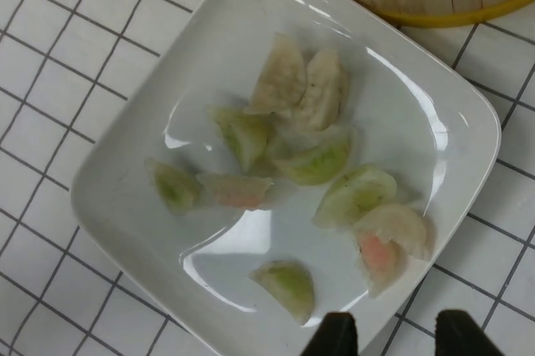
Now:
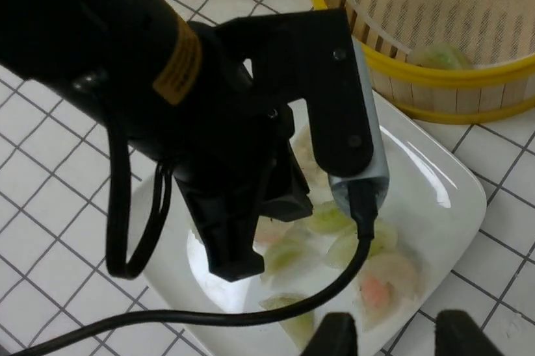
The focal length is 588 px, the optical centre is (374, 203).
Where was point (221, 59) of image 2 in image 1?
moved
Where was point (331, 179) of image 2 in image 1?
moved
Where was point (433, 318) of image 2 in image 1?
[450, 272]
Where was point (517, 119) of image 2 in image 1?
[532, 9]
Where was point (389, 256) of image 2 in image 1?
[389, 209]
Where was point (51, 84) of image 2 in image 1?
moved
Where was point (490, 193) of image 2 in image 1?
[505, 112]
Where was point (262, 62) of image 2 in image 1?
moved
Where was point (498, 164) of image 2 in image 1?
[513, 71]
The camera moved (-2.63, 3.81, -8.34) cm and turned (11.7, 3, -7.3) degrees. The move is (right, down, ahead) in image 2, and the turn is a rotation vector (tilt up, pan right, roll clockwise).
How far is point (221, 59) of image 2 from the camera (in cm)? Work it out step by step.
Match in image 1: it moved, so can't triangulate
Depth ≈ 26.4 cm
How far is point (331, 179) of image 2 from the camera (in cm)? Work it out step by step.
Match in image 1: it moved, so can't triangulate
Depth ≈ 26.0 cm
